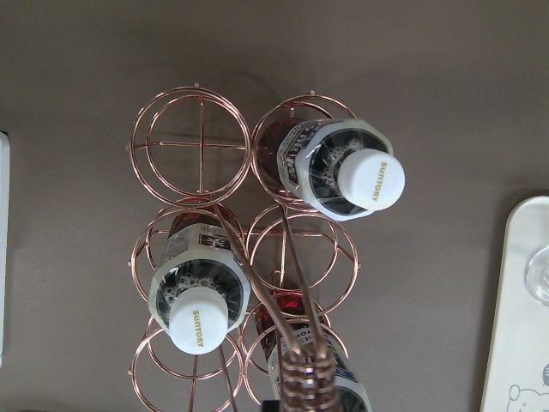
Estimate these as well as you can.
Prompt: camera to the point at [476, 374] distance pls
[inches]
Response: Approximately 17.6 in

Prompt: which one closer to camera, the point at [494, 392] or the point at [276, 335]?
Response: The point at [276, 335]

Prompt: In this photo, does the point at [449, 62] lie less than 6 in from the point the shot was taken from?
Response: No

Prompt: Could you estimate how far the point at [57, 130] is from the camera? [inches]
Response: Approximately 15.9 in

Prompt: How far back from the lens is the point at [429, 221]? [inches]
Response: Approximately 16.7 in

